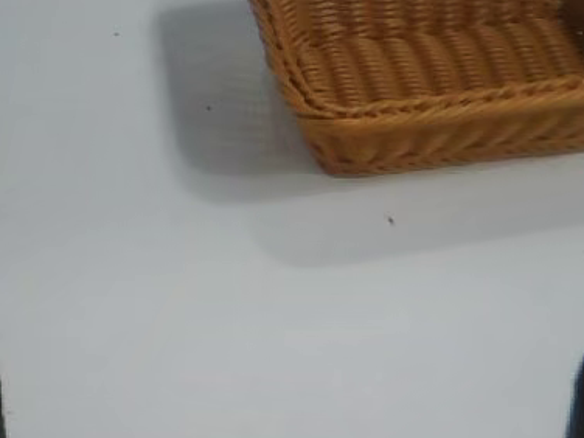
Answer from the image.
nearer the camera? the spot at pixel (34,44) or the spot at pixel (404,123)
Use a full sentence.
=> Of the spot at pixel (34,44) and the spot at pixel (404,123), the camera is closer to the spot at pixel (404,123).
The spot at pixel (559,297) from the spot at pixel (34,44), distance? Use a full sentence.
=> The 3D distance between the spot at pixel (559,297) and the spot at pixel (34,44) comes to 35.9 centimetres.
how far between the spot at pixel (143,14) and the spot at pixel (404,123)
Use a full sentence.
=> The 3D distance between the spot at pixel (143,14) and the spot at pixel (404,123) comes to 24.3 centimetres.
